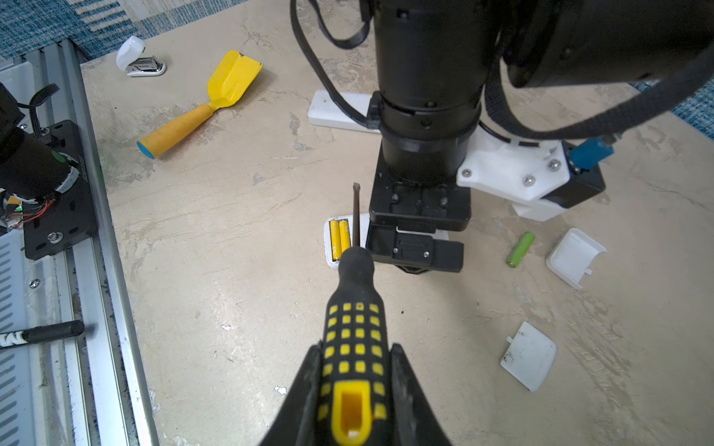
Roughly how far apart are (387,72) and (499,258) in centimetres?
23.8

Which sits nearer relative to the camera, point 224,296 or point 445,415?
point 445,415

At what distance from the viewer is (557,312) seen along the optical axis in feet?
0.829

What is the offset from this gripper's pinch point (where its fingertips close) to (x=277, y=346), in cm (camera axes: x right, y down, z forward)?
(-7.4, 6.7, 15.5)

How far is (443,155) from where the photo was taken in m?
0.149

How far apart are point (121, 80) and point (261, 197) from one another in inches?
13.34

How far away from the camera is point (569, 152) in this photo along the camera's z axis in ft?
0.527

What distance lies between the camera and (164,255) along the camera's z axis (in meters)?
0.291

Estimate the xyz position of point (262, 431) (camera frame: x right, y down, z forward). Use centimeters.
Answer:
(-8.0, 17.6, 22.3)

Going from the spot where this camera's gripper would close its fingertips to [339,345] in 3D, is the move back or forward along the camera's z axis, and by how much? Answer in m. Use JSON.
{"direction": "back", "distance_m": 0.019}

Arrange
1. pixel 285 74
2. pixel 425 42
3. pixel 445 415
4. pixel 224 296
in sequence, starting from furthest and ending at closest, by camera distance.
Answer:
pixel 285 74
pixel 224 296
pixel 445 415
pixel 425 42

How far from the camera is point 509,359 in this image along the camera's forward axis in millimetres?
235

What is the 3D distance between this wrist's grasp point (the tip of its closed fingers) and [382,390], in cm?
2.9

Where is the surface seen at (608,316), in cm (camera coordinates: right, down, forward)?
(25.4, 9.0, 24.9)

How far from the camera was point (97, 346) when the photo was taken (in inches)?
10.07

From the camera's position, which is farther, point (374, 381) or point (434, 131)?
point (434, 131)

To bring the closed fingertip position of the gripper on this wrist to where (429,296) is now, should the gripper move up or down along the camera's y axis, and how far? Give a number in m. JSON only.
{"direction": "down", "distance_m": 0.025}

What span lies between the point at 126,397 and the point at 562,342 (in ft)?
1.386

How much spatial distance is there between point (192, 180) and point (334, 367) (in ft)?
1.121

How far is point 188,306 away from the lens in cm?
26.8

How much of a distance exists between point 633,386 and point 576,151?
22.5 centimetres

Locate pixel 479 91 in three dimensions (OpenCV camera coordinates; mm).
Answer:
(64, -61, 128)

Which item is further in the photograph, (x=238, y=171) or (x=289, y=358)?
(x=238, y=171)

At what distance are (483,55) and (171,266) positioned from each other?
0.337m

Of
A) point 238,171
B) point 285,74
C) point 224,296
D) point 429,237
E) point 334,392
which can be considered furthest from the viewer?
point 285,74

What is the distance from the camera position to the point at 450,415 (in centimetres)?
22.3

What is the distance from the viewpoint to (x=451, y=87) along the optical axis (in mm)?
116
